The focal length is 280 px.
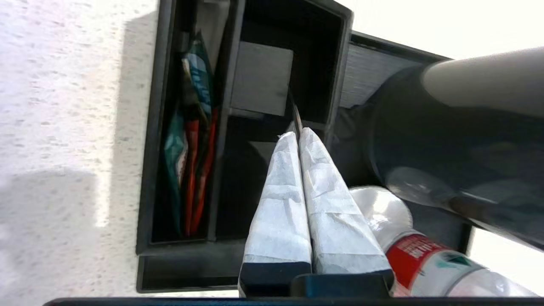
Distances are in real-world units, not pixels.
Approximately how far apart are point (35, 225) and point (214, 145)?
17.3 centimetres

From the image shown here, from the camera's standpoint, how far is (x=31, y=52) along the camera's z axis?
201 millimetres

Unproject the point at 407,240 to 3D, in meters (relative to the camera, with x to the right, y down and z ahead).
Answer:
(0.108, 0.069, 0.220)

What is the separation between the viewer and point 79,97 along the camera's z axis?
0.213 meters

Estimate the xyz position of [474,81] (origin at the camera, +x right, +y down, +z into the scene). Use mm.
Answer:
(136, -49, 184)

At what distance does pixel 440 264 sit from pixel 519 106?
108mm

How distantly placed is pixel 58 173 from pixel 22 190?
27 millimetres

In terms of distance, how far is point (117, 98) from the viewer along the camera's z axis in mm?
222

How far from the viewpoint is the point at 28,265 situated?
21.5 centimetres

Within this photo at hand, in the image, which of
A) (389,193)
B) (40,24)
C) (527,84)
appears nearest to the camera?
(527,84)

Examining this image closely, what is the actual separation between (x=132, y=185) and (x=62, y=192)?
5.1 centimetres

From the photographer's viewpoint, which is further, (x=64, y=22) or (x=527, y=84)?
(x=64, y=22)

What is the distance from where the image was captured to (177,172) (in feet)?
0.511

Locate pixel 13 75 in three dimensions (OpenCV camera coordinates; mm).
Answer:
(-190, -58, 199)

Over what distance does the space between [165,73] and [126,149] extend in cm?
11.4

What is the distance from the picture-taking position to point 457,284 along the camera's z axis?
0.551ft

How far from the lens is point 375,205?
0.267 metres

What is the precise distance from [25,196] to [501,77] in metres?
0.344

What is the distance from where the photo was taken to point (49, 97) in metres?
0.207

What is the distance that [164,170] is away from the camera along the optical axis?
15.4 centimetres

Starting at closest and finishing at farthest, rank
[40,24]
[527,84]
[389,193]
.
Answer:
[527,84] < [40,24] < [389,193]

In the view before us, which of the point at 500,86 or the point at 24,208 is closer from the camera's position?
the point at 500,86

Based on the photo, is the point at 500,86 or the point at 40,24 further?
the point at 40,24
